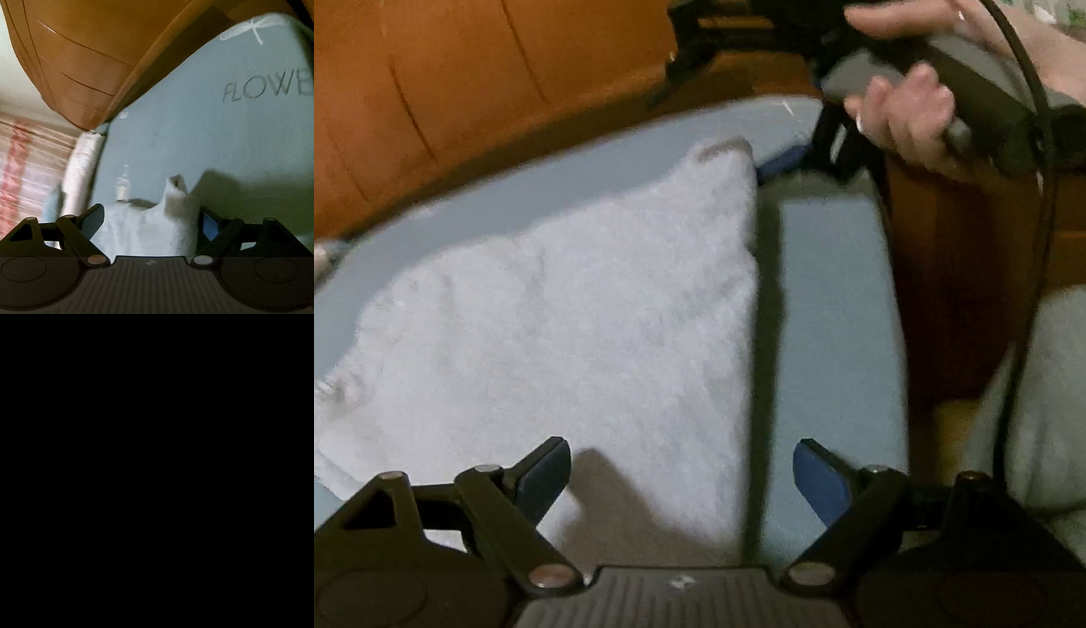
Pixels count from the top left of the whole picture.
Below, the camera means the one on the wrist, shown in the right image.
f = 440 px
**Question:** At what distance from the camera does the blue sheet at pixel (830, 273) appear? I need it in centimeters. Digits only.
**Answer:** 24.4

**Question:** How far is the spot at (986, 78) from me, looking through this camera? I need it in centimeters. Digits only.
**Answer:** 11.6

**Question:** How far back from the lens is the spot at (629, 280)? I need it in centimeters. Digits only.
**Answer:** 23.3

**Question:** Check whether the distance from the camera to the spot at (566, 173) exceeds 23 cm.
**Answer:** Yes.

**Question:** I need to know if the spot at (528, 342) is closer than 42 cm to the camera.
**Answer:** Yes.

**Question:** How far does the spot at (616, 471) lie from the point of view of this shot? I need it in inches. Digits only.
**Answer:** 6.4

